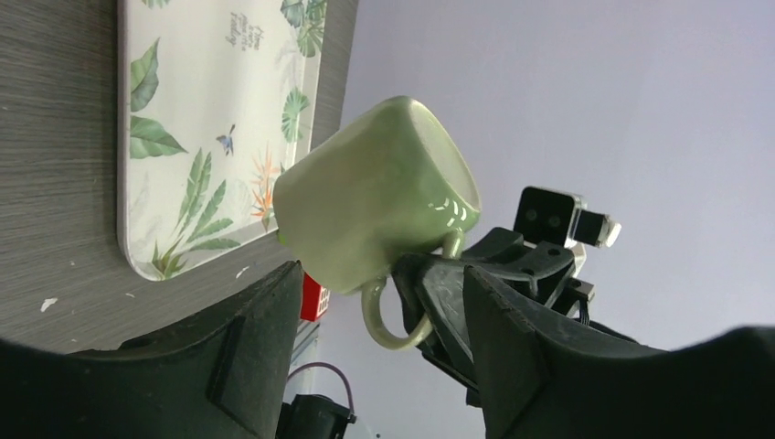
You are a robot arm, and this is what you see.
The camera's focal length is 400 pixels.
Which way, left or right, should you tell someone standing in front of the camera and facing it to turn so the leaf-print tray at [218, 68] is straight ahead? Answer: Right.
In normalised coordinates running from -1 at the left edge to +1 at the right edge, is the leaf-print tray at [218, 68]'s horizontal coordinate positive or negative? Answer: Negative.
